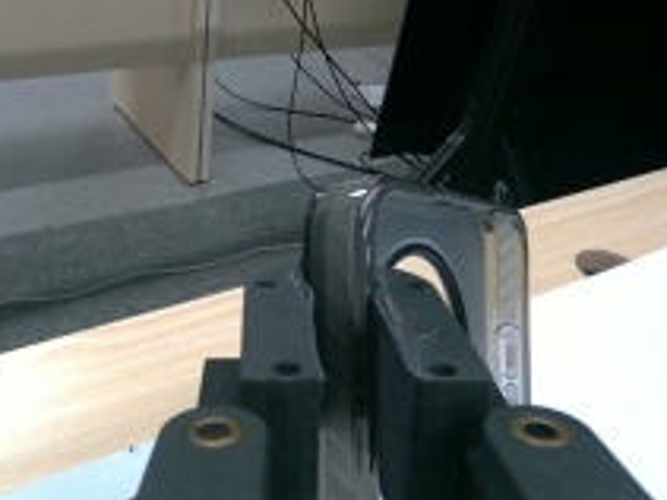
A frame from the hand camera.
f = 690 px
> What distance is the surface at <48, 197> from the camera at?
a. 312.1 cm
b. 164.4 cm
b.
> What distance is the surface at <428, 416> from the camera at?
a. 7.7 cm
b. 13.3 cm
a.
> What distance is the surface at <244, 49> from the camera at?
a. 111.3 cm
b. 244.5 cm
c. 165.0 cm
c.
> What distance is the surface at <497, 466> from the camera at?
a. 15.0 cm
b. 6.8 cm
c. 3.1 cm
b.
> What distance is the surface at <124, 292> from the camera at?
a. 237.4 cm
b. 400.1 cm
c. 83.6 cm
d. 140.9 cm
d.
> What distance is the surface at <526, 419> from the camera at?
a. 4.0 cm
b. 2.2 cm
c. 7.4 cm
c.
